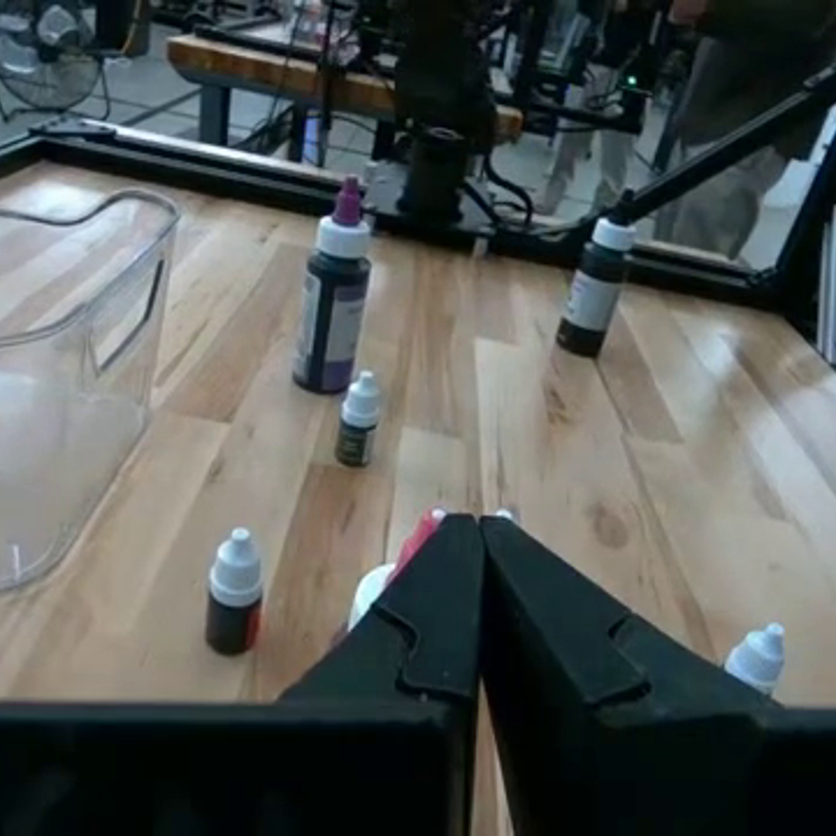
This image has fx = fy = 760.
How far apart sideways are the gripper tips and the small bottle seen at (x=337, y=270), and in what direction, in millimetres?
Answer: 54 millimetres left.
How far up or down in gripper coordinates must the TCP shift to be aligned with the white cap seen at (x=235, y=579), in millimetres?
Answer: 78 millimetres down.
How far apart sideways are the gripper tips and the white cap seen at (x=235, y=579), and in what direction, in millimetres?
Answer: 72 millimetres left.
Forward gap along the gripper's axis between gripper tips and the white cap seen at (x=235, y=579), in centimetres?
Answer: 12.1 centimetres.
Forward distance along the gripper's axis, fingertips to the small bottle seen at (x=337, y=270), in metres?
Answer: 0.303 metres.
